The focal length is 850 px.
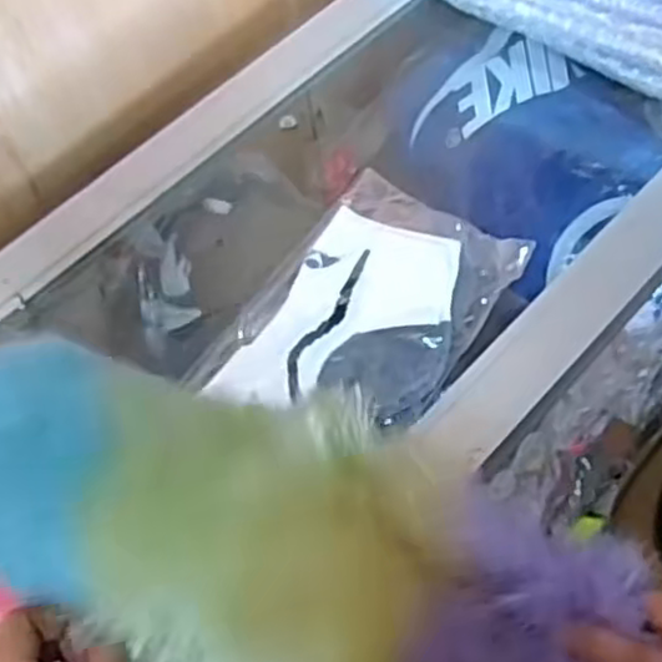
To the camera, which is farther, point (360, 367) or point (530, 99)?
point (530, 99)

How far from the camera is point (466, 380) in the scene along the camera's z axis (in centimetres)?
44.6

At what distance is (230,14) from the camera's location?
640mm

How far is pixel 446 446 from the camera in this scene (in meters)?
0.415

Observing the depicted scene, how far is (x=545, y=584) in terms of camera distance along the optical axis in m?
0.365

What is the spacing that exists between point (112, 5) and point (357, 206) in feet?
0.675

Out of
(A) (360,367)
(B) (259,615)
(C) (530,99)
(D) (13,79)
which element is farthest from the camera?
(C) (530,99)

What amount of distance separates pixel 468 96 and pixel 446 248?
0.601 feet

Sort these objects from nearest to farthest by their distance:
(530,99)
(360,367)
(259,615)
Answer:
(259,615)
(360,367)
(530,99)

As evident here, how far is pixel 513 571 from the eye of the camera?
14.22 inches

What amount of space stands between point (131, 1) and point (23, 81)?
8.8 centimetres

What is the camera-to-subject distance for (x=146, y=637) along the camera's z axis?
367 mm

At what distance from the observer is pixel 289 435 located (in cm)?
35.4

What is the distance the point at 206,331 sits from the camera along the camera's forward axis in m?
0.492

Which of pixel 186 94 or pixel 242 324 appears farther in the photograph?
pixel 186 94

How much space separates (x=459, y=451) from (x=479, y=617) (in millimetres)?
89

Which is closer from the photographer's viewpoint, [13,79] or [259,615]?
[259,615]

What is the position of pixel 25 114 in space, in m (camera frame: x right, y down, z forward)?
(-0.190, -0.136, 0.557)

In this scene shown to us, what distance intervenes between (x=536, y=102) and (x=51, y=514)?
1.407 ft

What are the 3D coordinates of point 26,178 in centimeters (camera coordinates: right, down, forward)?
(-20.0, -10.1, 58.8)

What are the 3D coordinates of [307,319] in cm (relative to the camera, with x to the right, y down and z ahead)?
(-1.2, -0.6, 47.3)

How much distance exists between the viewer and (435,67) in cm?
67.5

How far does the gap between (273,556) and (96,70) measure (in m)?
0.371
